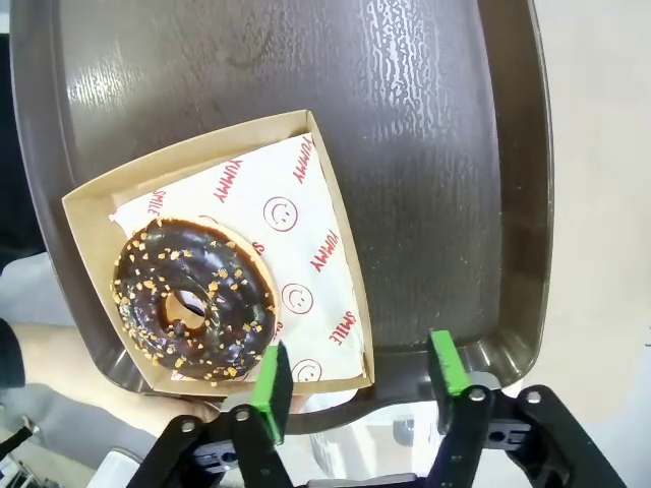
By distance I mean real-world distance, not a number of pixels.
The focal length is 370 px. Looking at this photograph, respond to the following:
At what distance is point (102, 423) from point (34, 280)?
1.141m

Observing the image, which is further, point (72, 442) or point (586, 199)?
point (72, 442)

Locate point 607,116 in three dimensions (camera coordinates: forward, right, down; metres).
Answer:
(0.315, 0.326, -0.153)

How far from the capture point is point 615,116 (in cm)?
31.3

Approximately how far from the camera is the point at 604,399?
45.7 cm

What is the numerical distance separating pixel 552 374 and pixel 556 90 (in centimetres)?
38.8

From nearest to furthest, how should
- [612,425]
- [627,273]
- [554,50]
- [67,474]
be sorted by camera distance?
[554,50] → [627,273] → [612,425] → [67,474]

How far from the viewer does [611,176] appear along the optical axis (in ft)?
1.115

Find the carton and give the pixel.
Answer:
(183, 163)

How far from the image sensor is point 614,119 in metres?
0.315

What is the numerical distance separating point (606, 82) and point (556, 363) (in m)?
0.382

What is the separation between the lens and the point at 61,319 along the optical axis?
1772mm

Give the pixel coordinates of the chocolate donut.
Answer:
[193,306]

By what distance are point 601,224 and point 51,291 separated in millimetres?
2362

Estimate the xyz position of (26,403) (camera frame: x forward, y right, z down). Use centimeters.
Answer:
(232.2, -267.8, 139.0)

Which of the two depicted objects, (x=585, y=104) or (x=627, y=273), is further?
(x=627, y=273)

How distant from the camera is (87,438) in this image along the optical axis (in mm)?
2249

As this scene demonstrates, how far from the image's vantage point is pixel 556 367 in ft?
1.455

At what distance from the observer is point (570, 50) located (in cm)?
29.7
